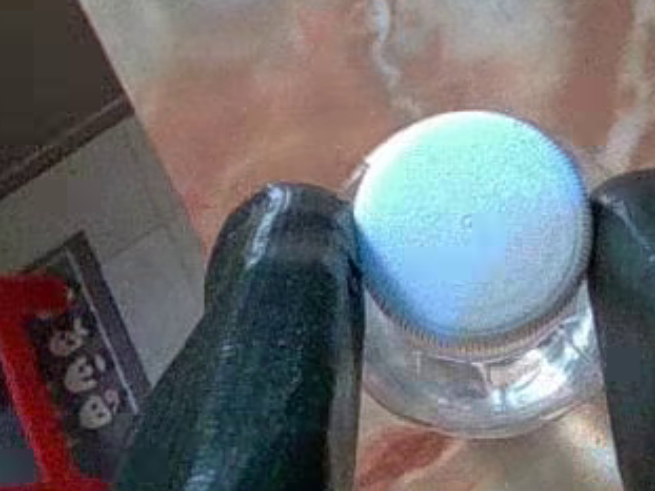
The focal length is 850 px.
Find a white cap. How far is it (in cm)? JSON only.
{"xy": [472, 215], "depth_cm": 9.7}
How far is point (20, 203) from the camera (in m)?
1.149
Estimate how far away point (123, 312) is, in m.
1.075
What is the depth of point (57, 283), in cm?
110.3
